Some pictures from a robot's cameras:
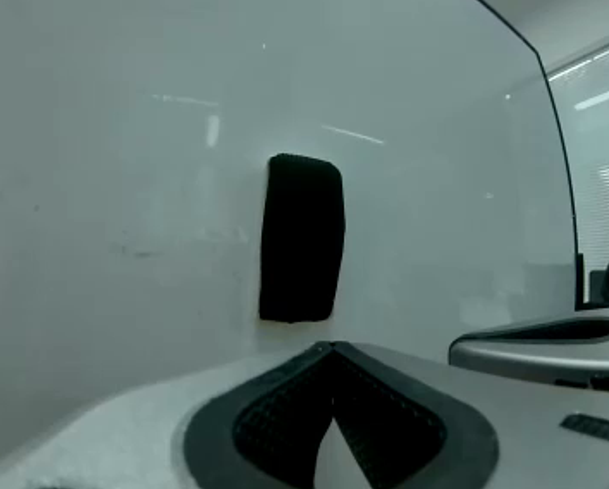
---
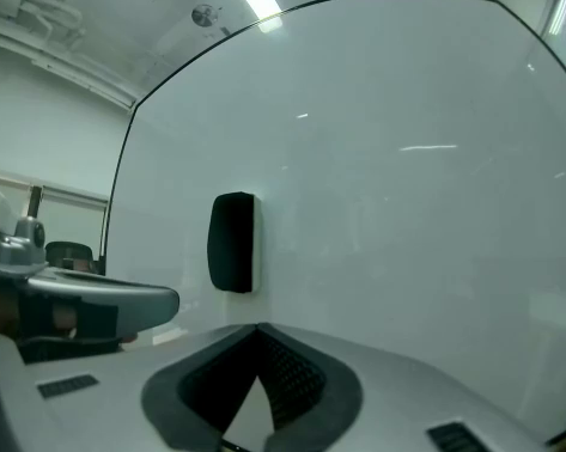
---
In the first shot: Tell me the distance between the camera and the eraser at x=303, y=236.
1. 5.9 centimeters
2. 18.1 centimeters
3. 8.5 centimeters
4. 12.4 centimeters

2. 18.1 centimeters

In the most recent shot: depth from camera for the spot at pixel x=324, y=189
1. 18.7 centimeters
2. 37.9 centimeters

1. 18.7 centimeters

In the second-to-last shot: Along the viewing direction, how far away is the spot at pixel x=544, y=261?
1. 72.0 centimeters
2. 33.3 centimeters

2. 33.3 centimeters

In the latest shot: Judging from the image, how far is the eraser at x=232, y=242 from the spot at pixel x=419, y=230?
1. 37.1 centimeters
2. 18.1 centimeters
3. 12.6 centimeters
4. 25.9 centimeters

2. 18.1 centimeters

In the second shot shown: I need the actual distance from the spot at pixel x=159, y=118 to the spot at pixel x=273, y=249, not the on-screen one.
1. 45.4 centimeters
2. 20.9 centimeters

1. 45.4 centimeters

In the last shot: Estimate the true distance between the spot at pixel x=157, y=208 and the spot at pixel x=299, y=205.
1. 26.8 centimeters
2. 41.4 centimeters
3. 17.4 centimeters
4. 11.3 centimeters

1. 26.8 centimeters

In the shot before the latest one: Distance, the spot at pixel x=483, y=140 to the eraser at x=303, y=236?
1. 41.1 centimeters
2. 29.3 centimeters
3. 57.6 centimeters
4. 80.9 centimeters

2. 29.3 centimeters

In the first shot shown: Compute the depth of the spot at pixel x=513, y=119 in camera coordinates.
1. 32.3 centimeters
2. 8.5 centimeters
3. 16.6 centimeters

1. 32.3 centimeters

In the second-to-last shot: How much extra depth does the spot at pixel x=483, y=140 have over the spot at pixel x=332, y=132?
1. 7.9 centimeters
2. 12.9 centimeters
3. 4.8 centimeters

1. 7.9 centimeters

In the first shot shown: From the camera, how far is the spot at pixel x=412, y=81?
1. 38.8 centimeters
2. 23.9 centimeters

2. 23.9 centimeters

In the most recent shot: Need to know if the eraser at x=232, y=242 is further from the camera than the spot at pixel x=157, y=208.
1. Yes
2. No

2. No

